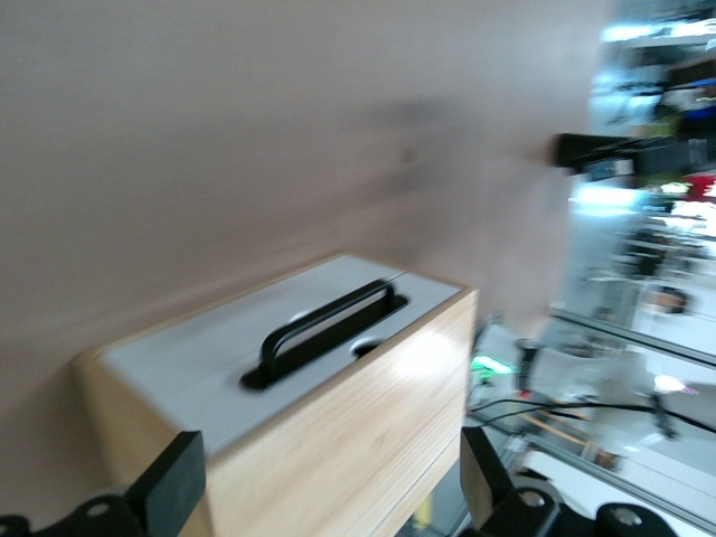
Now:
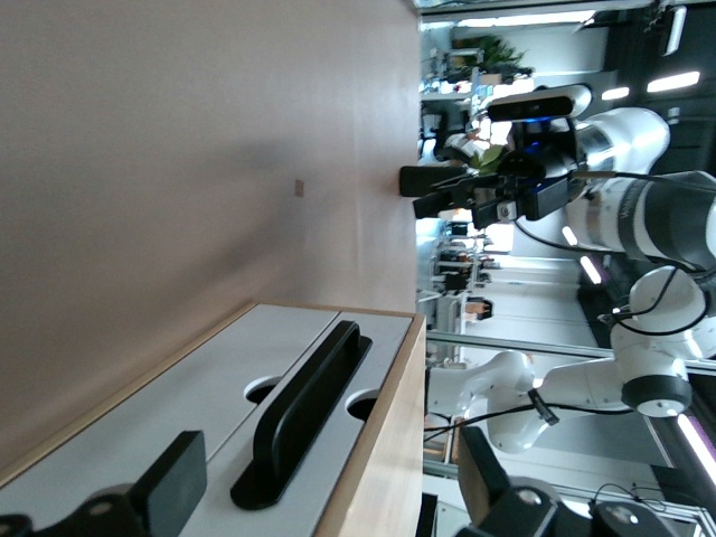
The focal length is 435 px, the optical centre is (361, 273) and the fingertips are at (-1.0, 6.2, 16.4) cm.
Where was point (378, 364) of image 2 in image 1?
[401, 320]
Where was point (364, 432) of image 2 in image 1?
[350, 366]
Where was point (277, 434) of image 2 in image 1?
[283, 349]
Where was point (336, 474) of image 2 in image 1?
[311, 386]
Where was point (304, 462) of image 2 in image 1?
[297, 373]
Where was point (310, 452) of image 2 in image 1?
[306, 368]
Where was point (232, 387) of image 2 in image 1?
[285, 314]
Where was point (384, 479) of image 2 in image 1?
[369, 408]
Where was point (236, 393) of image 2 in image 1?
[286, 319]
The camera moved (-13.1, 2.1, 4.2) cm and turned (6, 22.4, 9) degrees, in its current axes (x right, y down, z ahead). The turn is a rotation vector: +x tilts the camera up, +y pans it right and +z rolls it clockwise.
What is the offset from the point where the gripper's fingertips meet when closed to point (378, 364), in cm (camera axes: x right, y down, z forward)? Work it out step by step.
Match in image 1: (401, 320)
Lens distortion: small
With the camera's turn undone = (401, 320) rotated by (-6, -22.4, -9) degrees = (238, 377)
Shift in x = 238 - 378 = -140 px
Pixels from centre = 238 - 361 = -123 px
Depth = (focal length * move right - pixels from centre * move ahead) / shift = (435 * (-13.1) - (-123) * 4.2) / (-140) = (-5698.5 - (-516.6)) / (-140) = -5181.9 / (-140) = 37.0 cm
Right of the camera = (x - centre x) * depth / focal length = (378 - 361) * 37.0 / 435 = 1.4 cm
Down from the camera = (y - centre y) * depth / focal length = (364 - 273) * 37.0 / 435 = 7.7 cm
Offset = (right, down, depth) - fingertips = (1.4, 7.7, 37.0) - (-1.0, 6.2, 16.4) = (2.4, 1.5, 20.6) cm
Between the fingers? no
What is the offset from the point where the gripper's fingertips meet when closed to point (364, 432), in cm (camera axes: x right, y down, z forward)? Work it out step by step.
Match in image 1: (350, 366)
Lens distortion: small
With the camera's turn undone = (350, 366) rotated by (-6, -22.4, -9) degrees = (187, 441)
Shift in x = 187 - 364 = -177 px
Pixels from centre = 187 - 361 = -174 px
Depth = (focal length * move right - pixels from centre * move ahead) / shift = (435 * (-13.1) - (-174) * 4.2) / (-177) = (-5698.5 - (-730.8)) / (-177) = -4967.7 / (-177) = 28.1 cm
Right of the camera = (x - centre x) * depth / focal length = (364 - 361) * 28.1 / 435 = 0.2 cm
Down from the camera = (y - centre y) * depth / focal length = (432 - 273) * 28.1 / 435 = 10.3 cm
Offset = (right, down, depth) - fingertips = (0.2, 10.3, 28.1) - (-1.0, 6.2, 16.4) = (1.2, 4.1, 11.7) cm
Between the fingers? no
